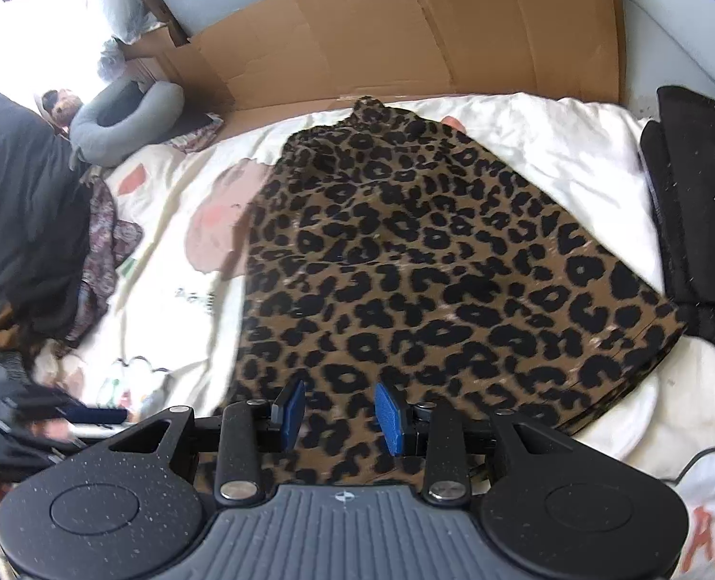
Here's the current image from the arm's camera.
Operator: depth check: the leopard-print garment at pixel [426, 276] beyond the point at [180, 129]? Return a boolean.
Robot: false
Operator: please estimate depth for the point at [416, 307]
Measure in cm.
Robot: I'd estimate 25.4 cm.
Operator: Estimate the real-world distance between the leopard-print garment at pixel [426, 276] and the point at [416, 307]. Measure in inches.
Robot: Around 1.0 in, point to point.
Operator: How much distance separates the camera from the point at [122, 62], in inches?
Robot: 23.5 in, roughly.
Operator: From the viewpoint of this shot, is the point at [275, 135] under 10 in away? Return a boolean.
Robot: false
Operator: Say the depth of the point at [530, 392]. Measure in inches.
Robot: Approximately 7.8 in.
